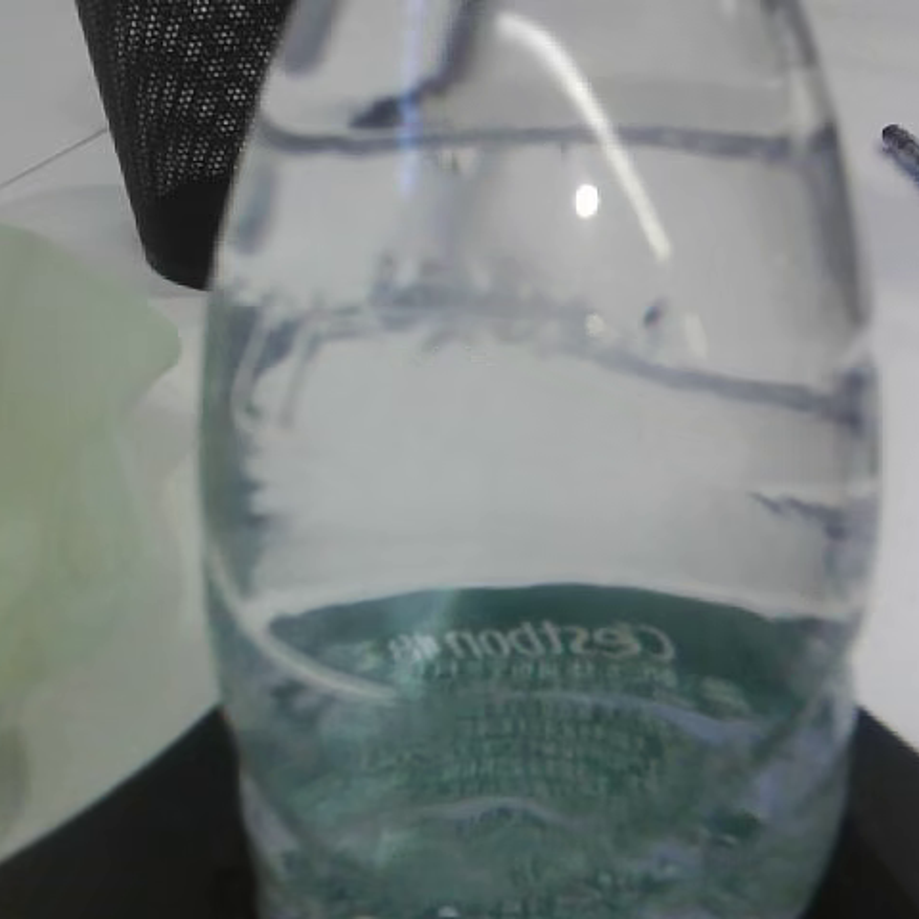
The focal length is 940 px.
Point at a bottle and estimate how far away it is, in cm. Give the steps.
Location: (538, 470)
Edge pixels: (203, 459), (875, 459)
Size in the image = 875 − 203 = 672 px
True size ≈ 17.9 cm
Distance = focal length × true size ÷ size in the image = 940 × 17.9 ÷ 672 = 25.0 cm
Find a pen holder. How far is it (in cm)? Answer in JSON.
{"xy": [180, 66], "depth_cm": 26.3}
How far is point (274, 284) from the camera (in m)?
0.303
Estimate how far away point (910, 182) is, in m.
0.381
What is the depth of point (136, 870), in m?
0.067
